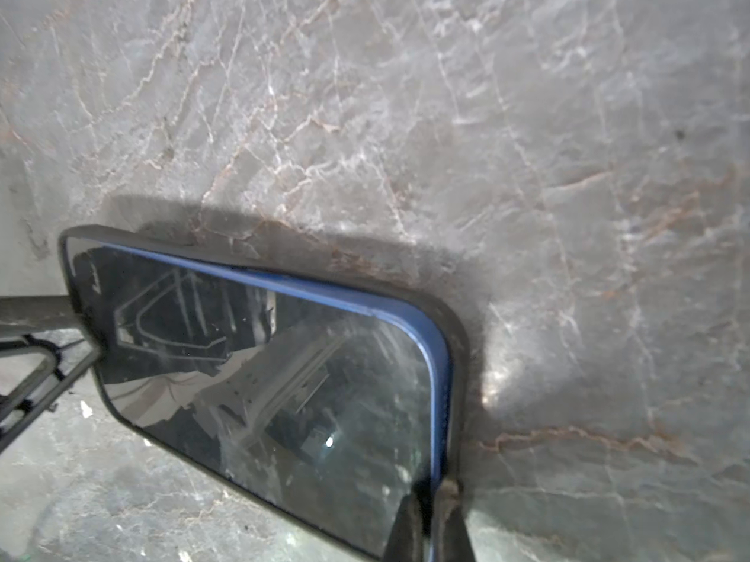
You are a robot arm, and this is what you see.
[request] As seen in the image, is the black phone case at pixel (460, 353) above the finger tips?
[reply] yes
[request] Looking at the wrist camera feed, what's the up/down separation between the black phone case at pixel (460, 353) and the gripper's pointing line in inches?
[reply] 1.3 inches up
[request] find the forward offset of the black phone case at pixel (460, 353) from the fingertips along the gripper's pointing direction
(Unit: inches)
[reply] 0.6 inches
